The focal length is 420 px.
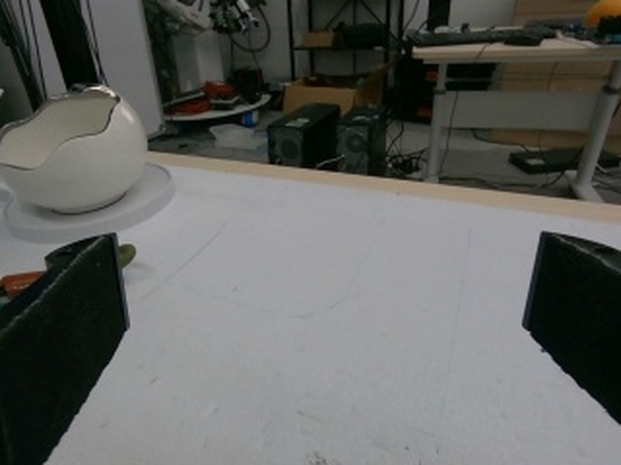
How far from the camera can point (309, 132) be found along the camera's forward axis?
169.5cm

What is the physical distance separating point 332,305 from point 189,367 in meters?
0.100

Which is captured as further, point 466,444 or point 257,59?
point 257,59

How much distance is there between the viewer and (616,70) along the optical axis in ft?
4.906

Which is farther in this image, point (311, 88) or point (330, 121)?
point (311, 88)

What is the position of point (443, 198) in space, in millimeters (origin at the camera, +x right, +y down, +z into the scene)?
(127, -33, 417)

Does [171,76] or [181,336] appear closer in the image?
[181,336]

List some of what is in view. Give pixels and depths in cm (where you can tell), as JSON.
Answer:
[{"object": "keychain", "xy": [12, 283]}, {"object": "bowl", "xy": [72, 150], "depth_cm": 33.4}]

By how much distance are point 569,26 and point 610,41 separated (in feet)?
0.887

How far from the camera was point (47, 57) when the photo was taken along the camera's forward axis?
171.6 cm

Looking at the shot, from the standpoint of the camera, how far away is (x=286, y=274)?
0.315 m

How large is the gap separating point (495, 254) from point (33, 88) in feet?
7.039

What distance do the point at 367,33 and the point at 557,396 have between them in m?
2.929

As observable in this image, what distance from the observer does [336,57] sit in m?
3.127

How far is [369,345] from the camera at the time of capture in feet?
0.824

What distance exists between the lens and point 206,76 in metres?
3.023

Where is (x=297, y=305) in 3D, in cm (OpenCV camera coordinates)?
(-0.9, 4.9, 28.5)

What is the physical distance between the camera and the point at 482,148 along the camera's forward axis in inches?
93.32
